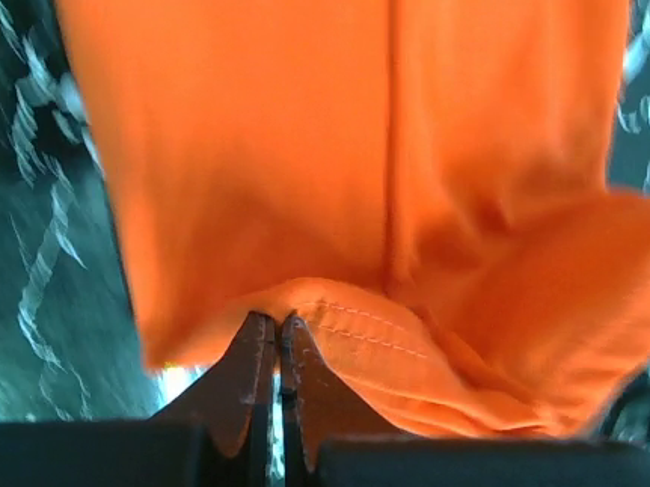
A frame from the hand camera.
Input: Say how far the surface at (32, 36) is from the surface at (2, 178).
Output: ~1.6 inches
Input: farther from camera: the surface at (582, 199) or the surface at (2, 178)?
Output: the surface at (582, 199)
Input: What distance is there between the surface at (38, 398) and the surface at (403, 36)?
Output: ~6.9 inches
